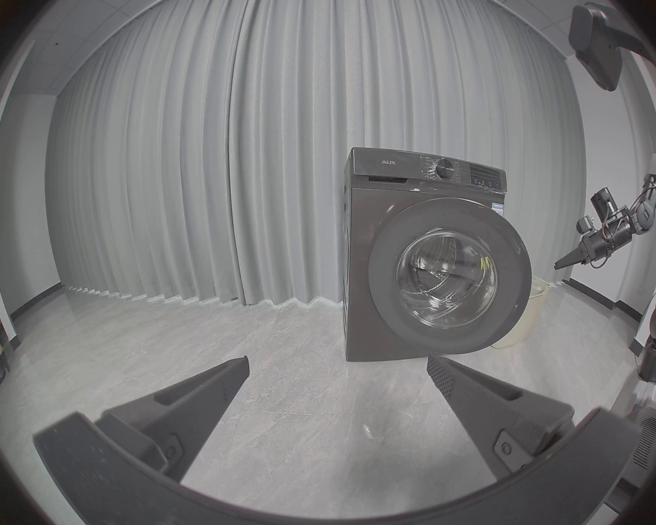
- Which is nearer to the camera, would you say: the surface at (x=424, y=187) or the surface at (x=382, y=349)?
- The surface at (x=424, y=187) is the nearer one.
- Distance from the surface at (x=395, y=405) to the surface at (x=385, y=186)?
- That's roughly 0.764 m.
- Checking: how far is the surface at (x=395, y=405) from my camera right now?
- The camera is 0.572 m from the surface at (x=395, y=405).
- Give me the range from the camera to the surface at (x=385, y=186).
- That's 0.537 m.
